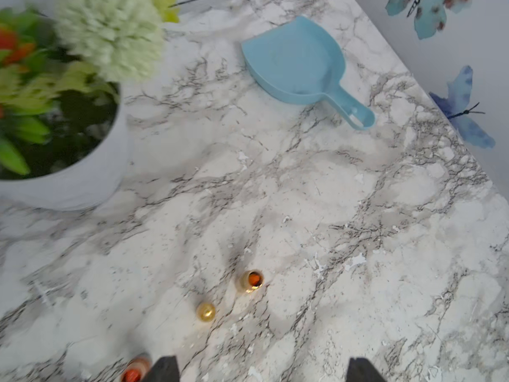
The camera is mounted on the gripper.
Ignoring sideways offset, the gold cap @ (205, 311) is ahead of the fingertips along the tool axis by thirteen centimetres.
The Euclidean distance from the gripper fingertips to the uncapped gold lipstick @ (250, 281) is eighteen centimetres.
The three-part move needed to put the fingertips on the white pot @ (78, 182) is thirteen centimetres to the left, one centimetre up and thirteen centimetres forward.
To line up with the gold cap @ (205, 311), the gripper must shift left.
